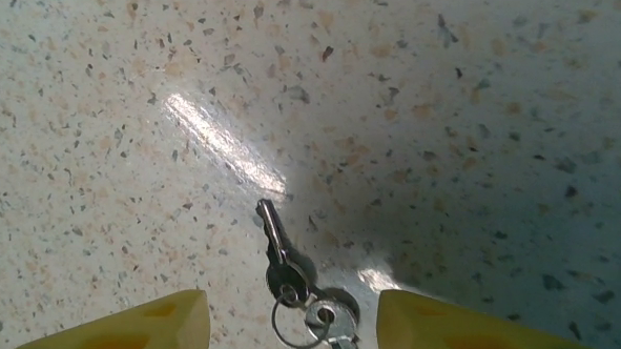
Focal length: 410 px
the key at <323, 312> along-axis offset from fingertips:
1.4 cm
